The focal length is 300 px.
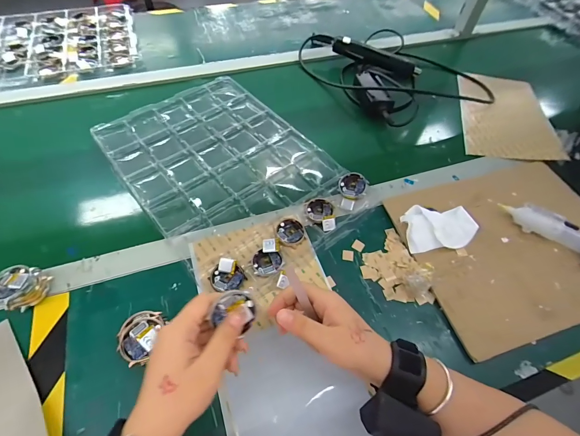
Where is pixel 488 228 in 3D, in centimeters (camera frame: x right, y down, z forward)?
(29.9, 1.6, 45.9)

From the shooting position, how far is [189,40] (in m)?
0.77

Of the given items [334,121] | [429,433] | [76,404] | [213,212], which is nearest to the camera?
[429,433]

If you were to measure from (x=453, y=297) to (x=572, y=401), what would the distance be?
120.5cm

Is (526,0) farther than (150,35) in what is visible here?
Yes

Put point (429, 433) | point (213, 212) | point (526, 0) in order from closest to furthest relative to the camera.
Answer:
1. point (429, 433)
2. point (213, 212)
3. point (526, 0)

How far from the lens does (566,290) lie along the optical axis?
16.30 inches

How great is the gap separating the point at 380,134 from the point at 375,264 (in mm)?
320

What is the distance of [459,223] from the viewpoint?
452 millimetres

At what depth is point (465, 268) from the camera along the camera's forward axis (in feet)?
1.41

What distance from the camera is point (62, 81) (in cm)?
64.3

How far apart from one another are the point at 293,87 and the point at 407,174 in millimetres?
402

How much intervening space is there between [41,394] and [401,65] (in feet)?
2.81

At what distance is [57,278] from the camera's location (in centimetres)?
40.2

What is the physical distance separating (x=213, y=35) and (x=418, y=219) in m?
0.70

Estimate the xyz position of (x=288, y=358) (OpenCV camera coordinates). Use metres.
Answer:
(-0.002, 0.166, 0.361)

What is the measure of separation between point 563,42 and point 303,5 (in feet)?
2.69

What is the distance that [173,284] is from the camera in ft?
1.34

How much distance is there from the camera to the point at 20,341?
1.173 ft

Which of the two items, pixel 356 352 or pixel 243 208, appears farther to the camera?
pixel 243 208

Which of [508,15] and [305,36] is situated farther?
[508,15]

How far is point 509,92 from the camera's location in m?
0.68

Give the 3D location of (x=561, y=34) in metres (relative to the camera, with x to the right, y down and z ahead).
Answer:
(0.849, -0.574, 0.950)
